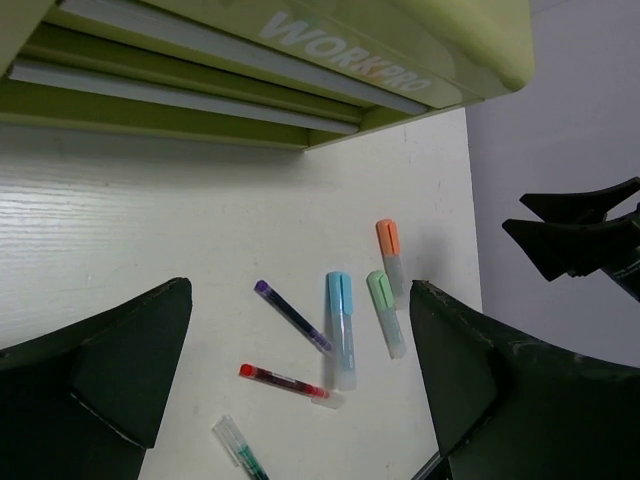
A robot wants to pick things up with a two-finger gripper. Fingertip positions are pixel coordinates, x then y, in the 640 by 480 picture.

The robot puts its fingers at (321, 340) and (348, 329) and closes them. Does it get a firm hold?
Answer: Yes

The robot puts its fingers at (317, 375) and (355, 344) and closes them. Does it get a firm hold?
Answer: Yes

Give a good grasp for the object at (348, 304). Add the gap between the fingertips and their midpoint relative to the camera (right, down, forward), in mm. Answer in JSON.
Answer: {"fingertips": [[314, 316], [353, 326]], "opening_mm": 67, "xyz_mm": [23, 80, 405]}

